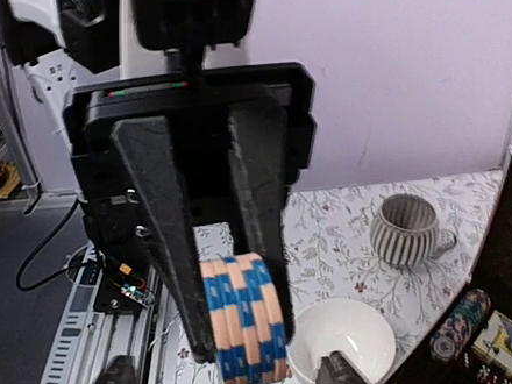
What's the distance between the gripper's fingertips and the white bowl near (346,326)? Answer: ~0.378m
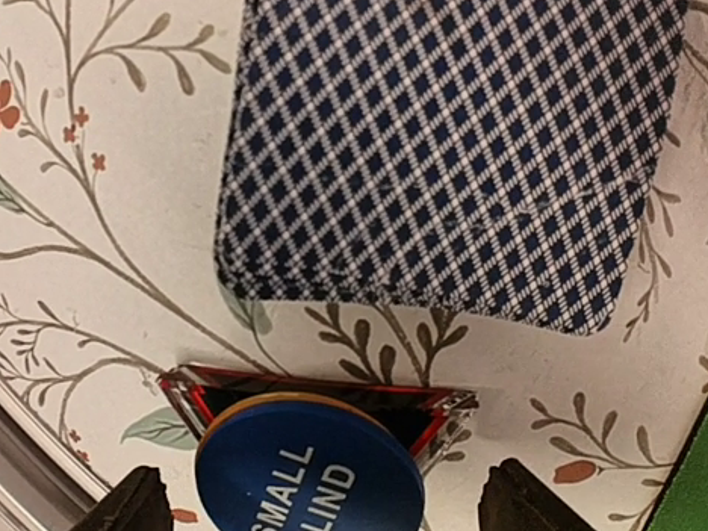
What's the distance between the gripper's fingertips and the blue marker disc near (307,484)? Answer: ~0.005m
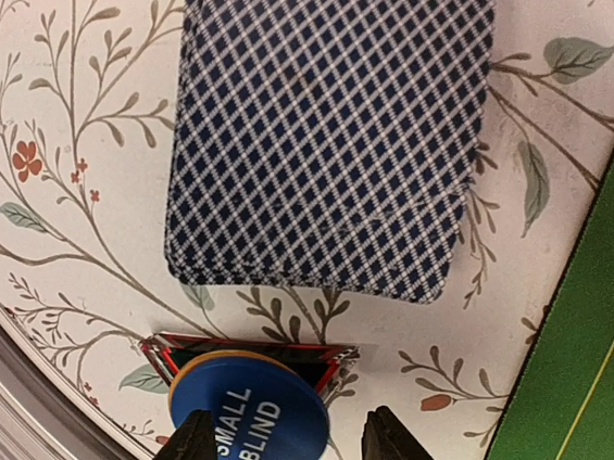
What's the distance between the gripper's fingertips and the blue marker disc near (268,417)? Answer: ~0.009m
